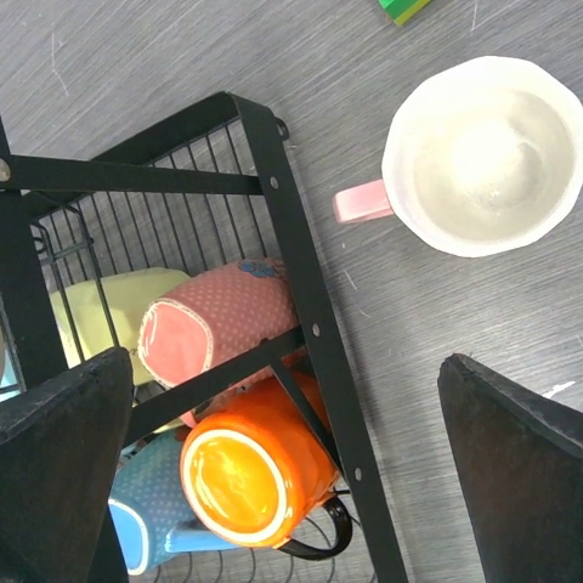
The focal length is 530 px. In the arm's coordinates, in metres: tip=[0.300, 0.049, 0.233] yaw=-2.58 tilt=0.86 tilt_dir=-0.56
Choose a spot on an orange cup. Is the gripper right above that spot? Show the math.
Orange cup: at (256, 467)
Where the gripper would land: (439, 289)
Error right in the image ≈ -0.076 m
Error up in the image ≈ -0.094 m
Image right, in the arm's axes = (cos(yaw), sin(yaw)) = (cos(-2.58), sin(-2.58)) = (-0.846, -0.533)
Image up, in the arm's axes = (-sin(yaw), cos(yaw)) = (0.533, -0.846)
Move = error right · image right + error up · image up = -0.076 · (-0.846, -0.533) + (-0.094) · (0.533, -0.846) = (0.014, 0.120) m
New position = tip + move = (0.300, 0.049) + (0.014, 0.120) = (0.314, 0.169) m
Distance to move = √(0.014² + 0.120²) = 0.121 m
Lined up (within 0.02 m)? 0.121 ≥ 0.02, so no
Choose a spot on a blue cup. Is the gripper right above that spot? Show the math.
Blue cup: at (159, 528)
Where the gripper would land: (439, 289)
Error right in the image ≈ -0.140 m
Error up in the image ≈ -0.144 m
Image right, in the arm's axes = (cos(yaw), sin(yaw)) = (cos(-2.58), sin(-2.58)) = (-0.846, -0.533)
Image up, in the arm's axes = (-sin(yaw), cos(yaw)) = (0.533, -0.846)
Move = error right · image right + error up · image up = -0.140 · (-0.846, -0.533) + (-0.144) · (0.533, -0.846) = (0.042, 0.196) m
New position = tip + move = (0.300, 0.049) + (0.042, 0.196) = (0.342, 0.245) m
Distance to move = √(0.042² + 0.196²) = 0.200 m
Lined up (within 0.02 m)? 0.200 ≥ 0.02, so no
